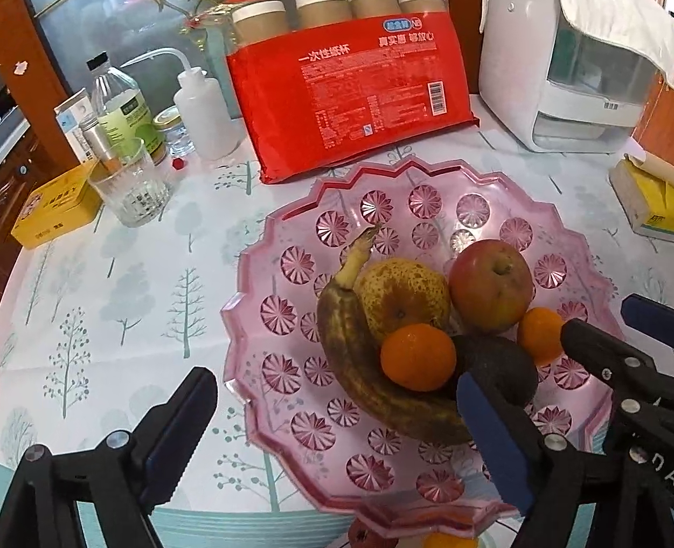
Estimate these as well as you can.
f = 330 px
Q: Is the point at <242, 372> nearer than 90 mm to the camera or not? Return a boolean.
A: False
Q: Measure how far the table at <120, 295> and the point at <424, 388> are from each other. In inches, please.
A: It comes to 12.4 in.
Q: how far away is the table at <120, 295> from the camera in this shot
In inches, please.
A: Looks like 11.9 in.
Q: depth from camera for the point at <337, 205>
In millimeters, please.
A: Maybe 265 mm.
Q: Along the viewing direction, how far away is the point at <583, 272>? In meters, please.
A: Roughly 0.206 m.
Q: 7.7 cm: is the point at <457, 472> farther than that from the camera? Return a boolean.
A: True
